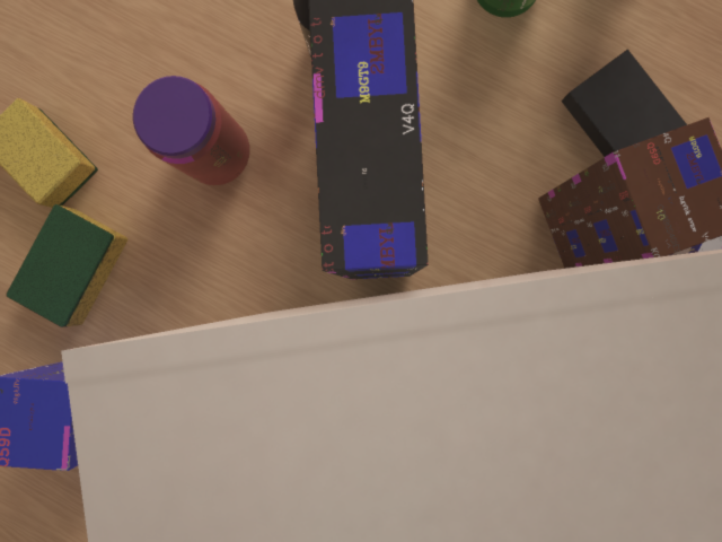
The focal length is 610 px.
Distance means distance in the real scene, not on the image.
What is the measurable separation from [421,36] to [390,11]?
0.996ft

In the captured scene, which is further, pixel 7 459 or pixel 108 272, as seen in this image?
pixel 108 272

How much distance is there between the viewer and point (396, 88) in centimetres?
35.2

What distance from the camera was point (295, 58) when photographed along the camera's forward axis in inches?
25.32

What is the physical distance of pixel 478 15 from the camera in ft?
2.09

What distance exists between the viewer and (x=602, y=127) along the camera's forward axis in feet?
1.96

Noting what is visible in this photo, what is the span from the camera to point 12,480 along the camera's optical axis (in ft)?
2.11

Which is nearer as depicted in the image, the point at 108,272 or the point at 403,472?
the point at 403,472

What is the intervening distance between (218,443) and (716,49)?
2.114 feet

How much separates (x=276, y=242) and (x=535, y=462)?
455 millimetres

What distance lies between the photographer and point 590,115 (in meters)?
0.60

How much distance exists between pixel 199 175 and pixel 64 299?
184mm

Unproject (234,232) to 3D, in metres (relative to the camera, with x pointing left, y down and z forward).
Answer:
(0.133, -0.041, 0.640)

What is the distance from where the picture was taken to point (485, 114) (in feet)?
2.08

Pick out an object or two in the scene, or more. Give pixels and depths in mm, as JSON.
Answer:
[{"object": "sponge", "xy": [67, 267], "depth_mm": 606}, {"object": "box", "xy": [368, 138], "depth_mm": 351}, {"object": "jar", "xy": [191, 130], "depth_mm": 507}]

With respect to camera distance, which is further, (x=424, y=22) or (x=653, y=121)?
(x=424, y=22)

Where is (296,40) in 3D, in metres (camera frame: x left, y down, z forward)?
(0.068, -0.242, 0.644)

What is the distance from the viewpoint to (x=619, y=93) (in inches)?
23.56
